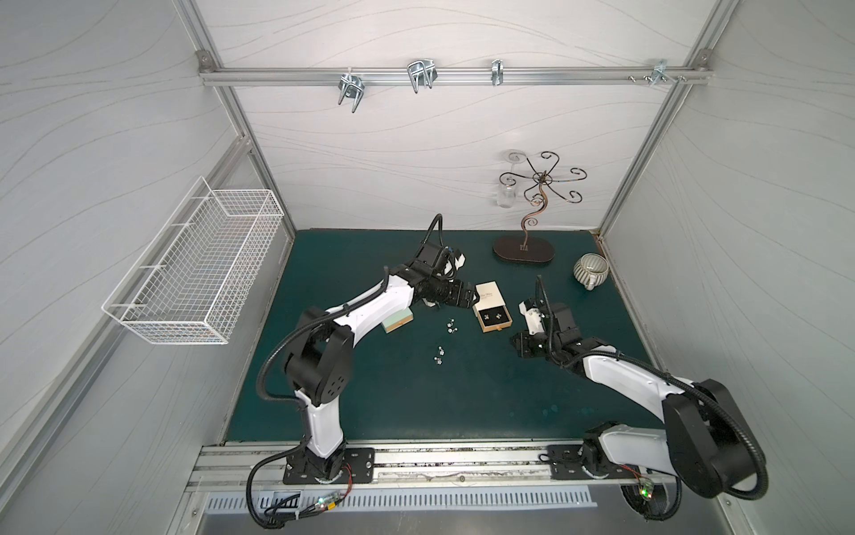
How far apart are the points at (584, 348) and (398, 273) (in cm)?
39.9
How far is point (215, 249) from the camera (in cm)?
75.4
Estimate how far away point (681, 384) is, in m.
0.482
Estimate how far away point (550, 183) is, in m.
0.927
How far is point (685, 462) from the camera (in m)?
0.444
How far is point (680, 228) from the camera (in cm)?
89.1
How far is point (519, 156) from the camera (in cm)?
98.7
